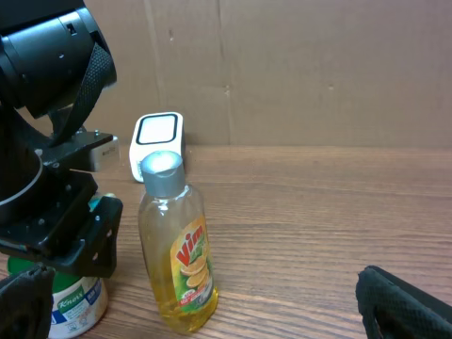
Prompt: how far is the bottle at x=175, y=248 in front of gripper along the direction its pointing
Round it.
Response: 11 centimetres

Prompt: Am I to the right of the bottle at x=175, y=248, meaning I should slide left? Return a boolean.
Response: True

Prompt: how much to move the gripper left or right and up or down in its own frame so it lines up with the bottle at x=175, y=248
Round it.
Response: Left 3 centimetres, then down 8 centimetres

